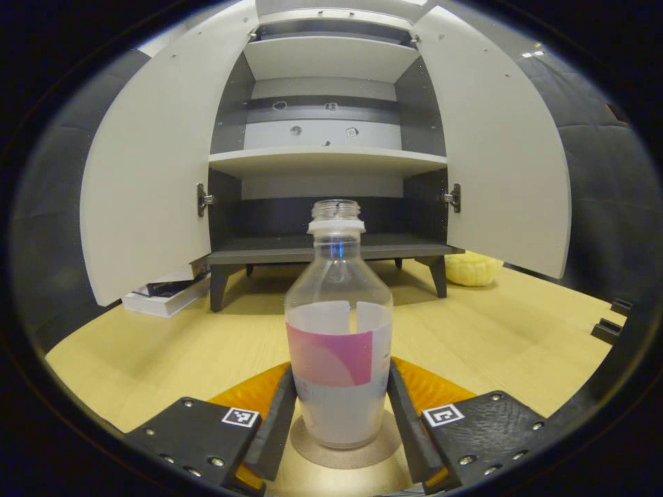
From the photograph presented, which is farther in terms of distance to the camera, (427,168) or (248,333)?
(427,168)

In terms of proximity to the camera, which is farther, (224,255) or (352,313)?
(224,255)

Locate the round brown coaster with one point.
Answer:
(344, 452)

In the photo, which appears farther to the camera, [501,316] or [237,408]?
[501,316]

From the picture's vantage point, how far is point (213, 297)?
0.399 meters

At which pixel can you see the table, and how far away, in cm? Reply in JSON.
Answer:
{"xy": [168, 352], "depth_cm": 24.8}

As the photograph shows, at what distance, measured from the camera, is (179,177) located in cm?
26.3

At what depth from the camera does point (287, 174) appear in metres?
0.548

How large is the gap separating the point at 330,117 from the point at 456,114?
1.227 ft

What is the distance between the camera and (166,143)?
0.209 metres

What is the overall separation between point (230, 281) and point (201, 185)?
36.0cm

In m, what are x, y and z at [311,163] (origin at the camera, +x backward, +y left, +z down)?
(-0.437, 0.042, -0.204)

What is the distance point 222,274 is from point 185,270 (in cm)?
8.1

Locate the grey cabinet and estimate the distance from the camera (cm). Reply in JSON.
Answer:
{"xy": [327, 156], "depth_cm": 37.4}

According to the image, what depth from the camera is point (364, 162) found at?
1.394 feet

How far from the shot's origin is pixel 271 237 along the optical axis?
56.1cm

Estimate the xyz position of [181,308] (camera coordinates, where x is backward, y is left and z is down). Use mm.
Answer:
(-399, 338, 151)

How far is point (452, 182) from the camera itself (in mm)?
376

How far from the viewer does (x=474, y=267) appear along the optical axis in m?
0.467

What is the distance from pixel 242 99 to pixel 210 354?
2.318ft
